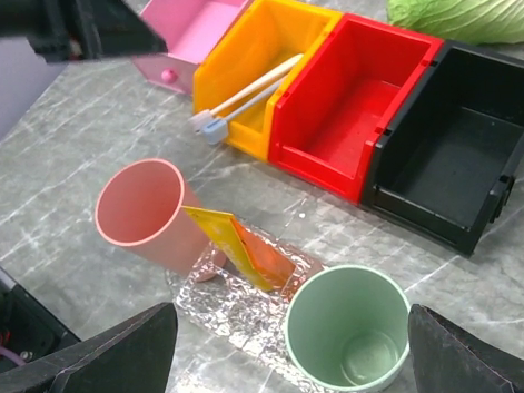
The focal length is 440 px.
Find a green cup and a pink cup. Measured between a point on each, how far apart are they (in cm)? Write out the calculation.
Green cup: at (347, 315), depth ≈ 37.4 cm
Pink cup: at (139, 217), depth ≈ 43.2 cm
Gap across the image ≈ 21.9 cm
Depth gap = 43.2 - 37.4 = 5.8 cm
Straight-line distance = sqrt(gap across the image^2 + depth gap^2) = sqrt(21.9^2 + 5.8^2) = 22.7 cm
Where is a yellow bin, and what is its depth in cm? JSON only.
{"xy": [278, 28], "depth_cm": 55.5}
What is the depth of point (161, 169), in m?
0.403
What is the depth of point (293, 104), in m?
0.465
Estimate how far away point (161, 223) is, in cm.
45.8
